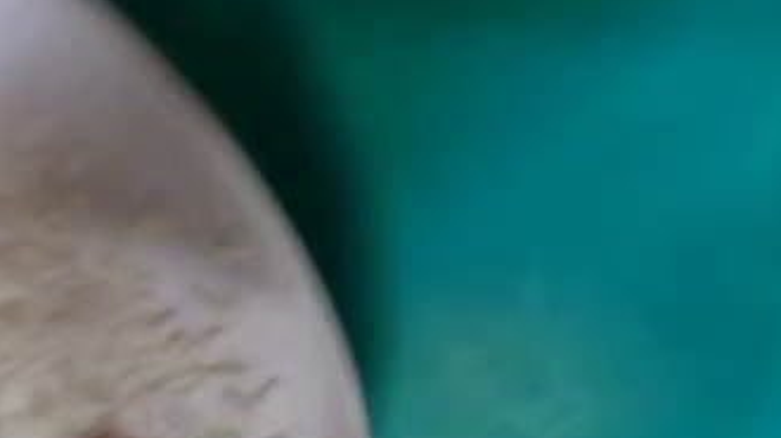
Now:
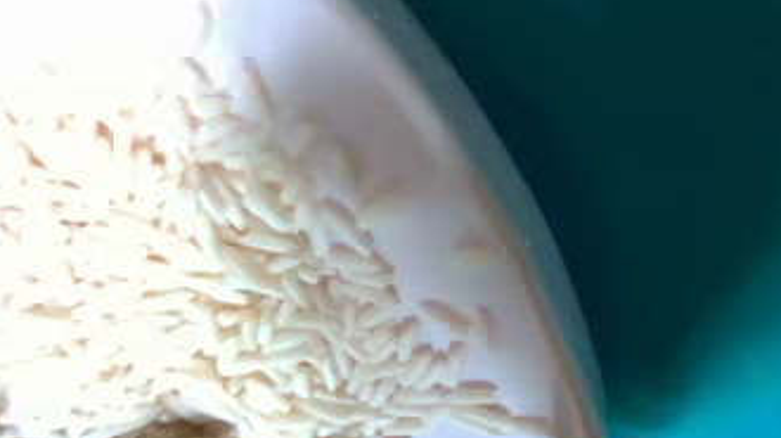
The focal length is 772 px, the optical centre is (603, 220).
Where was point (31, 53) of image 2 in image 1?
out of view
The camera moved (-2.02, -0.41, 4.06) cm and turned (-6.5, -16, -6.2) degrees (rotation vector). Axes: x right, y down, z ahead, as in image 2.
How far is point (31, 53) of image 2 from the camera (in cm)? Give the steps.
In image 1: out of view, so can't triangulate
Depth ≈ 7.3 cm
